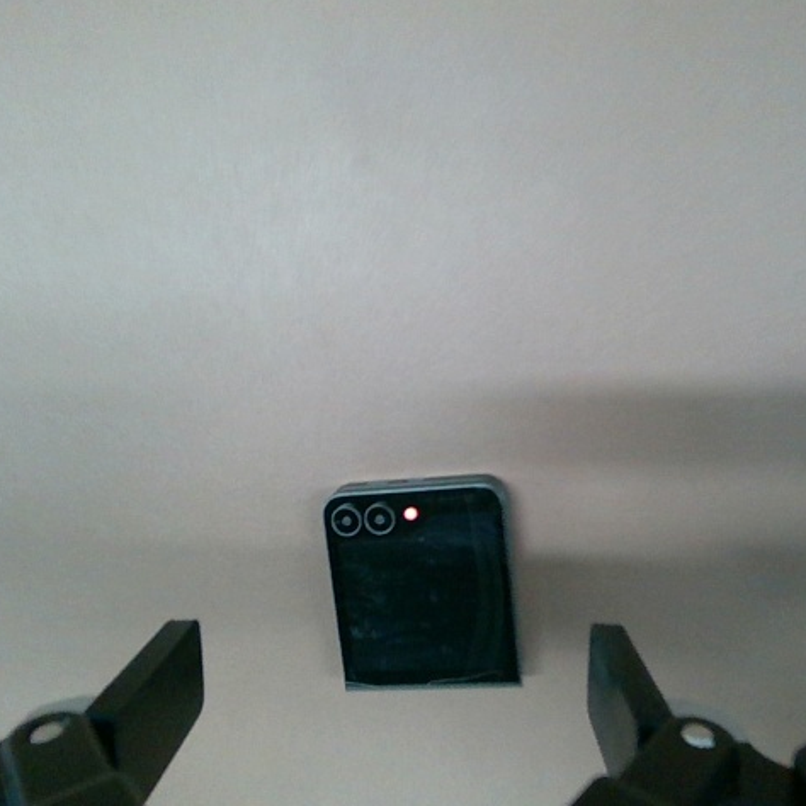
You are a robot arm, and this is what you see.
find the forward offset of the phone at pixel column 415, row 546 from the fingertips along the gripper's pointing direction approximately 0.088 metres
